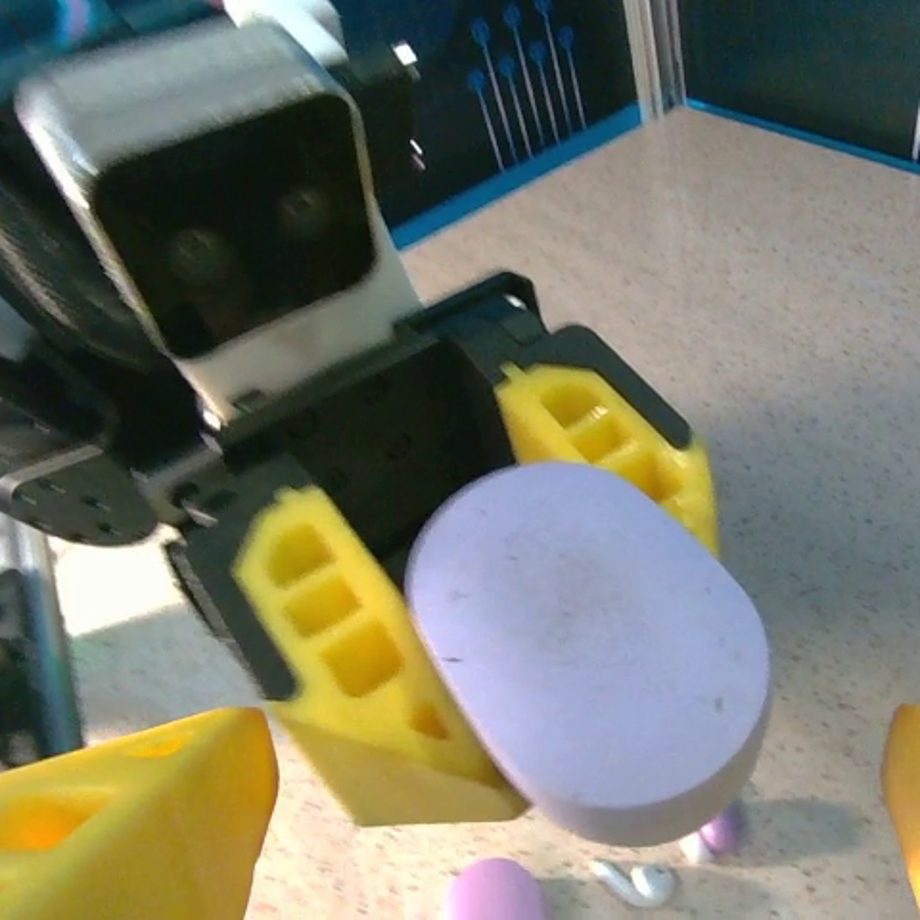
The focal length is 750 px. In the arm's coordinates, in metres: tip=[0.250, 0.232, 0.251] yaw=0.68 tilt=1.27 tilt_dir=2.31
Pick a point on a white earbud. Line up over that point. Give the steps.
White earbud: pixel (631, 882)
Spot straight below the gripper: (578, 749)
Offset right in the picture ≈ -0.024 m, ignoring height (the point only appears right of the landing spot because of the viewpoint)
Offset up in the picture ≈ 0.056 m, ignoring height (the point only appears below the landing spot because of the viewpoint)
Picture right, in the arm's axes = (cos(yaw), sin(yaw)) = (cos(0.68), sin(0.68)) = (0.778, 0.629)
Picture up, in the arm's axes = (-sin(yaw), cos(yaw)) = (-0.629, 0.778)
Move = offset right × picture right + offset up × picture up = -0.024 × (0.778, 0.629) + 0.056 × (-0.629, 0.778) = (-0.054, 0.028) m
Target = tip + move = (0.250, 0.232) + (-0.054, 0.028) = (0.196, 0.260) m
Length of the move = √((-0.054)² + 0.028²) = 0.061 m
Lined up already (within 0.02 m)? 0.061 ≥ 0.02, so no
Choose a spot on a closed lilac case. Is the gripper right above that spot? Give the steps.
Closed lilac case: pixel (593, 652)
Spot straight below the gripper: (578, 749)
Offset right in the picture ≈ 0.003 m
Offset up in the picture ≈ 0.012 m
Picture right, in the arm's axes = (cos(yaw), sin(yaw)) = (cos(0.68), sin(0.68)) = (0.778, 0.629)
Picture up, in the arm's axes = (-sin(yaw), cos(yaw)) = (-0.629, 0.778)
Move = offset right × picture right + offset up × picture up = 0.003 × (0.778, 0.629) + 0.012 × (-0.629, 0.778) = (-0.005, 0.011) m
Target = tip + move = (0.250, 0.232) + (-0.005, 0.011) = (0.245, 0.243) m
Length of the move = √((-0.005)² + 0.011²) = 0.012 m
Lined up (within 0.02 m)? 0.012 < 0.02, so yes
